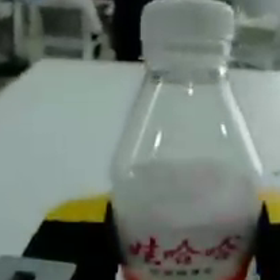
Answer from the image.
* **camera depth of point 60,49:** 213 cm
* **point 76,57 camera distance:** 215 cm
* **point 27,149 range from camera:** 39 cm
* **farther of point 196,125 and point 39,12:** point 39,12
